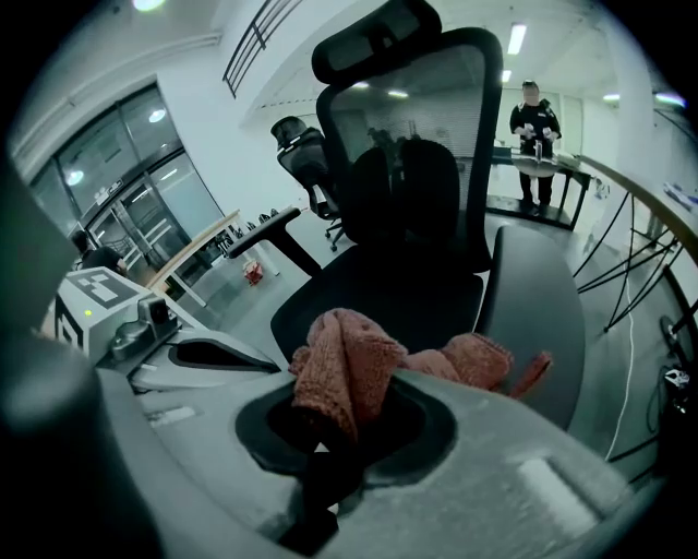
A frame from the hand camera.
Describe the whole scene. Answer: A wide-angle view shows an indoor workspace with white walls, a grey floor and bright ceiling lights. A black mesh office chair with a headrest stands in the middle, with a reddish-brown cloth in front of it. Another office chair, some tables and a person in dark clothes are in the background, and there are glass doors on the left.
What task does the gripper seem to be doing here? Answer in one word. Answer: Wiping
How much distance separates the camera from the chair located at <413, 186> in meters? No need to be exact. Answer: 0.34
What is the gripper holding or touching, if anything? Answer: A reddish-brown cloth
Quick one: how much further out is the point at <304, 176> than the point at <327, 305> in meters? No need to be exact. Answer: 0.76
